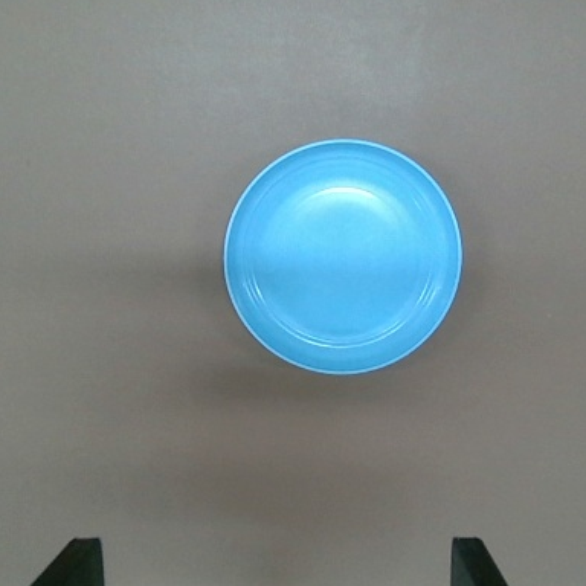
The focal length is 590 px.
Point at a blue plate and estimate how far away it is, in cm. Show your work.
Position in the image: (342, 255)
Edges: (223, 257), (461, 257)
Apparent size = 461 - 223 = 238 px
Actual size ~ 19.8 cm
Distance = focal length * actual size / apparent size = 590 * 19.8 / 238 = 49.1 cm
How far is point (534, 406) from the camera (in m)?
0.559
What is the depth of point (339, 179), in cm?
49.0
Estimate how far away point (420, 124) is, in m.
0.485
